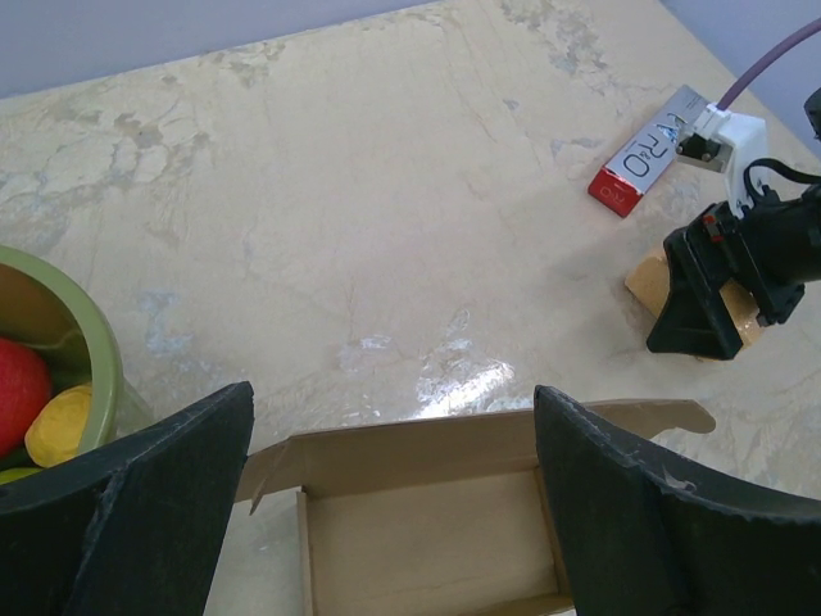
[INFO] nearest fingertip candidate the box at x=620, y=185 vs the fruit at x=23, y=372: the fruit
